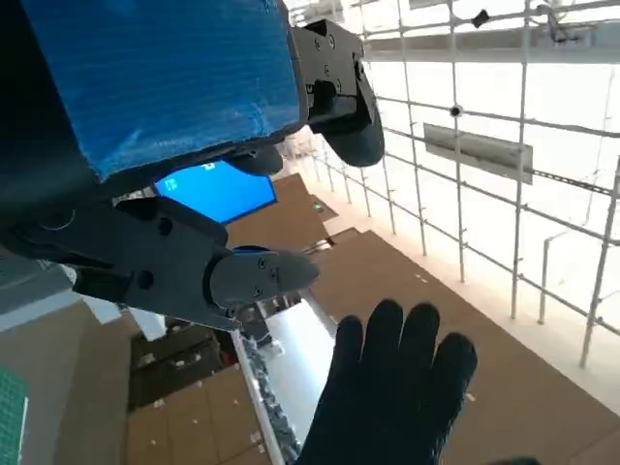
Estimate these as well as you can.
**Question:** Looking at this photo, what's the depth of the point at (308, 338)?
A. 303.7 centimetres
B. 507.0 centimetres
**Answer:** A

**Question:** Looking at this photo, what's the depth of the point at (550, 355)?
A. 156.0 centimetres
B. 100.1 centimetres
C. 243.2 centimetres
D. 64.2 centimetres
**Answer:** C

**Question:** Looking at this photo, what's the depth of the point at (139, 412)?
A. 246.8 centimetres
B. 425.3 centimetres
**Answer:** A

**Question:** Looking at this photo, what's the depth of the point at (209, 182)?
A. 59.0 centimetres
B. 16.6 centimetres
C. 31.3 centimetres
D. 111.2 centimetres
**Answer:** D

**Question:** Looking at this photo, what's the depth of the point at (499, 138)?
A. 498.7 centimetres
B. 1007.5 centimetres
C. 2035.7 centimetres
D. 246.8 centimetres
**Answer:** D

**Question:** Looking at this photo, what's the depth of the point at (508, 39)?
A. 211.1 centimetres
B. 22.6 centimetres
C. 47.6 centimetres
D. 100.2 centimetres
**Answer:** A

